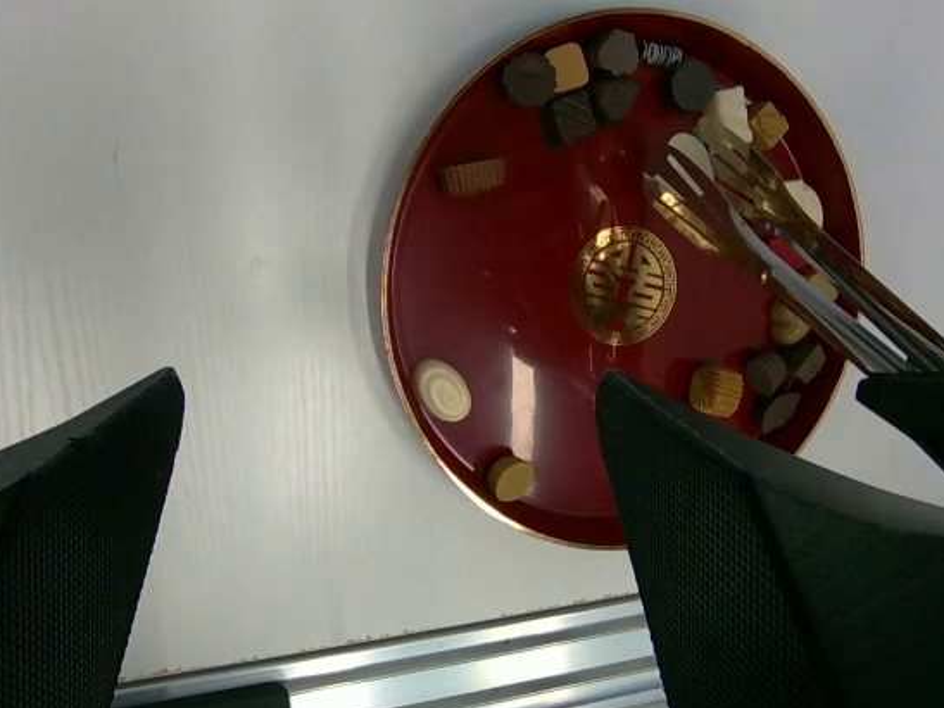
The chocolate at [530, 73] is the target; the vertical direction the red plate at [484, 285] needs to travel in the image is up.
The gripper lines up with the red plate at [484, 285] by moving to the right.
